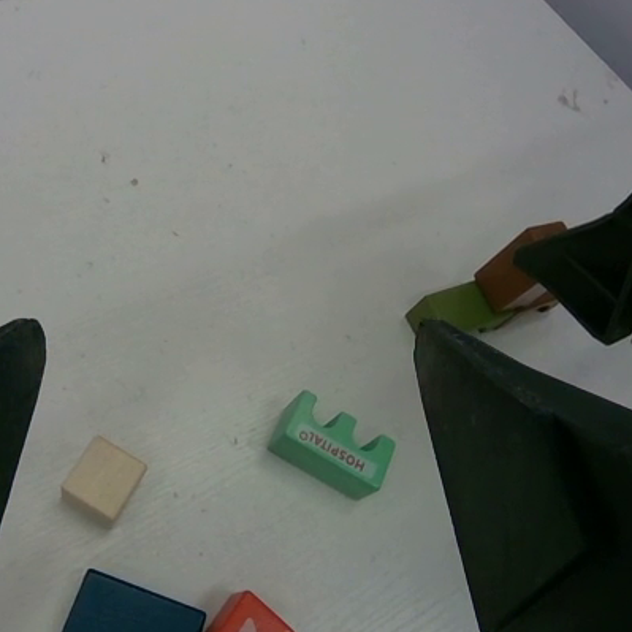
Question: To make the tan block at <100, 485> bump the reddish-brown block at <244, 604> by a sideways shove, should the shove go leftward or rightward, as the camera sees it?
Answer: Rightward.

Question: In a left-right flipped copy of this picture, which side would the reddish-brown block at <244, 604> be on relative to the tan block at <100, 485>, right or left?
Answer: Left.

